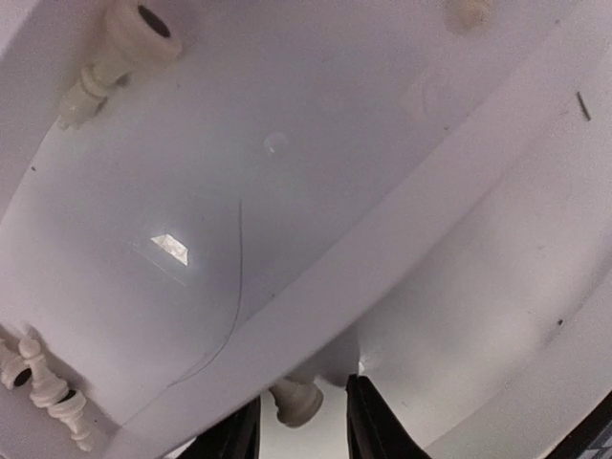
does the camera sit more than 20 cm from pixel (265, 308)
Format: JSON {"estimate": false}
does the camera sit more than 10 cm from pixel (102, 37)
Format: JSON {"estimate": false}
does the camera sit more than 20 cm from pixel (513, 250)
Format: JSON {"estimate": false}
does the camera sit more than 20 cm from the white plastic compartment tray at (316, 316)
Format: JSON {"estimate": false}
does the camera sit more than 16 cm from pixel (204, 111)
Format: JSON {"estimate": false}
